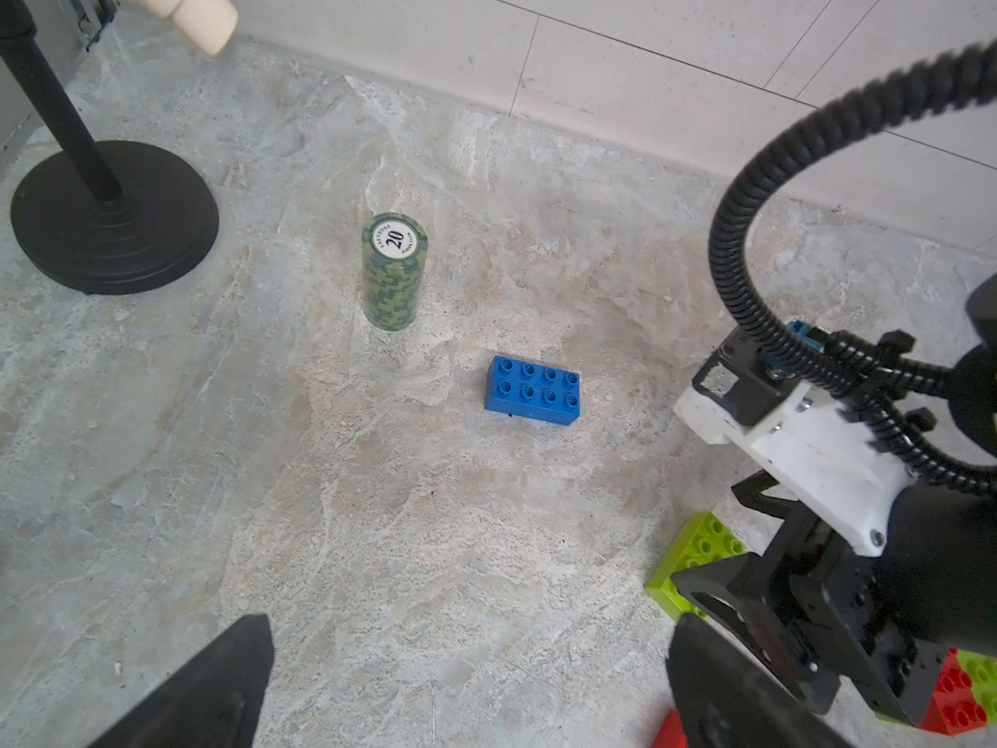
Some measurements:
what's the side-to-side gap from the fingers to the blue brick located at column 533, row 390
=> 4.2 centimetres right
How far forward until the jaws are level with the blue brick located at column 533, row 390?
=> 18.6 centimetres
